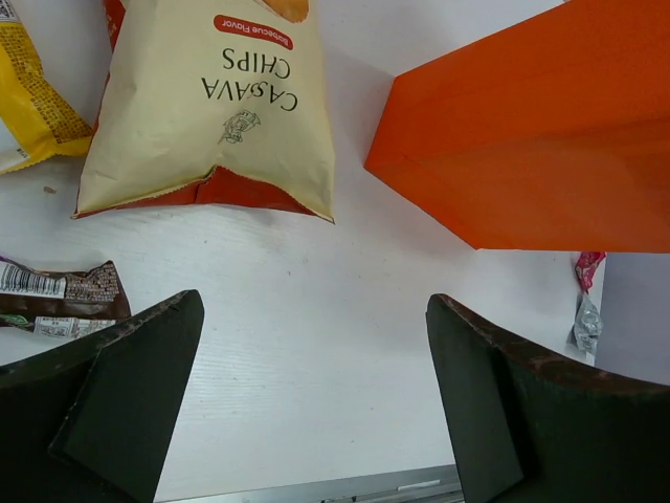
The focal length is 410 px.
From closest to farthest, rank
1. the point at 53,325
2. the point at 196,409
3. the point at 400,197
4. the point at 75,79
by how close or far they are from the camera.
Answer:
the point at 53,325
the point at 75,79
the point at 196,409
the point at 400,197

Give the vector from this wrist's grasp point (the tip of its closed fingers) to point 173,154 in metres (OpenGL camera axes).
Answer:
(-0.082, 0.074, -0.084)

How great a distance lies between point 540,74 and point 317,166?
176 millimetres

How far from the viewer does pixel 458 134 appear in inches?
13.02

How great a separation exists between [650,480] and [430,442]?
47.9cm

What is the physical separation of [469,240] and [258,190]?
293 millimetres

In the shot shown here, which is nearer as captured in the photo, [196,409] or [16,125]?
[16,125]

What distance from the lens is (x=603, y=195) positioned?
305 millimetres

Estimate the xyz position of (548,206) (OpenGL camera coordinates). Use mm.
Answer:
(192, 42, -355)

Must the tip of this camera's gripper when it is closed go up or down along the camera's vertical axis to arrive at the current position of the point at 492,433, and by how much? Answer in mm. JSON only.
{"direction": "down", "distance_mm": 23}

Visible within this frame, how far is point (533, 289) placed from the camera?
60.6cm

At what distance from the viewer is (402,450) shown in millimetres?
455

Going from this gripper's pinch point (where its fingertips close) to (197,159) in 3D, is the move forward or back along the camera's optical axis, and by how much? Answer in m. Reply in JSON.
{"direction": "forward", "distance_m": 0.102}

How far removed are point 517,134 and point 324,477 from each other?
1.132 feet

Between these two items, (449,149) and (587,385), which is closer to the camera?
(587,385)

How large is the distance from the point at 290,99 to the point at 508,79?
177mm

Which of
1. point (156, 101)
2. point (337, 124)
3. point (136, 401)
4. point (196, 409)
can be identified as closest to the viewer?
point (136, 401)

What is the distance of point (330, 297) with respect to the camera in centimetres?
39.2

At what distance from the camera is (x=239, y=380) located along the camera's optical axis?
340mm

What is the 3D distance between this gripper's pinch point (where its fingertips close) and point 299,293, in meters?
0.225

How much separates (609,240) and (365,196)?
0.228m

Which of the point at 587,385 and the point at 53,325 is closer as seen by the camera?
the point at 587,385

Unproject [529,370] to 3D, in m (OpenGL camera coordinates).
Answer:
(0.038, -0.022, -0.078)

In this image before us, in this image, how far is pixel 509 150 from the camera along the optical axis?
0.298 metres

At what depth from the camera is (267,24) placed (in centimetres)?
23.6

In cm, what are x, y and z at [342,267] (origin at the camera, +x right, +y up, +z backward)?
(1.5, -1.2, -40.0)

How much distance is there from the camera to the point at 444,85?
36.7 cm
